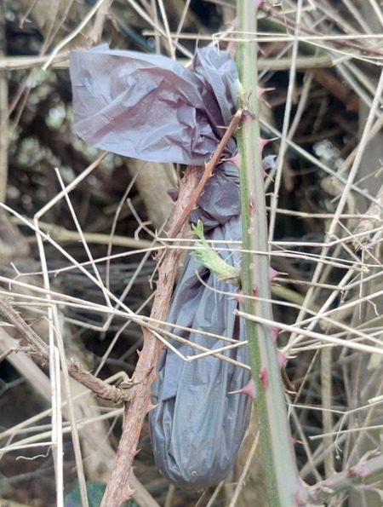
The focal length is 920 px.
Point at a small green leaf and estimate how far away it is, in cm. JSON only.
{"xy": [213, 258], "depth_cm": 38.3}
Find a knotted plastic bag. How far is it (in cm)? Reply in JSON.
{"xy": [185, 137], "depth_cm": 46.2}
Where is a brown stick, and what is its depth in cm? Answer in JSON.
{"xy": [150, 355], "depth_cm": 44.6}
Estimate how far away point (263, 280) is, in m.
0.38
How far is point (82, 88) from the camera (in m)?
0.47
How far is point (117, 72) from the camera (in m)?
0.46
